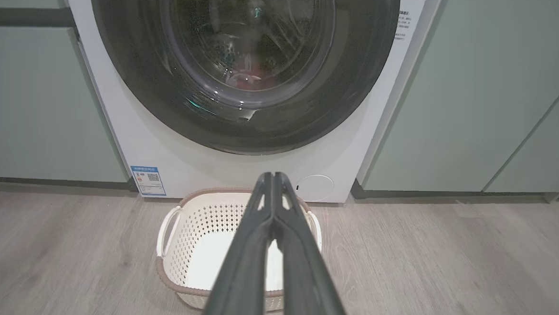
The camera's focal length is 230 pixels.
[request] What's the depth to pixel (207, 7), in centimetres? Roughly is fine.
[reply] Maybe 40 centimetres.
[request] Find the depth of pixel (148, 29). Use centimetres. Roughly is fine.
[reply] About 39 centimetres.
[request] What distance separates pixel (117, 304) from the camera, in centimetres? Roughly is fine.
[reply] That's 49 centimetres.
[request] Please tell me the depth of pixel (37, 124) as seen from the camera. Use centimetres. Roughly is fine.
[reply] Roughly 51 centimetres.
[request] What's the camera's distance to pixel (208, 172), in centimetres? Roughly is fine.
[reply] That's 62 centimetres.
[request] distance from camera to pixel (106, 283), in centimetres? Roughly is fine.
[reply] Somewhere near 53 centimetres.
[request] distance camera pixel (90, 5)
Use centimetres. Roughly is fine.
[reply] Pixel (90, 5) sits about 36 centimetres away.
